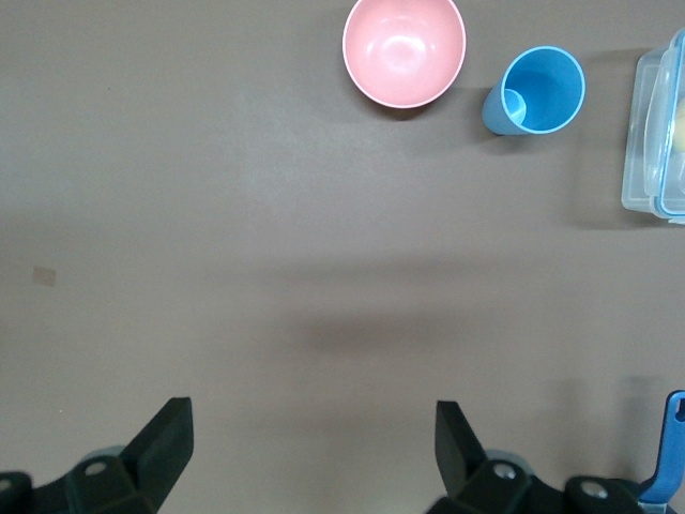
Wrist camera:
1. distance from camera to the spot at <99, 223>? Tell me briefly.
About 21.2 inches from the camera.
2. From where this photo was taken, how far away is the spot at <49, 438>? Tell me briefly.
Roughly 23.1 inches.
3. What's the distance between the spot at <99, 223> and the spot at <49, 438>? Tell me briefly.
Around 12.7 inches, point to point.
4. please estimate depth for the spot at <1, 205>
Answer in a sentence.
It's roughly 21.1 inches from the lens.
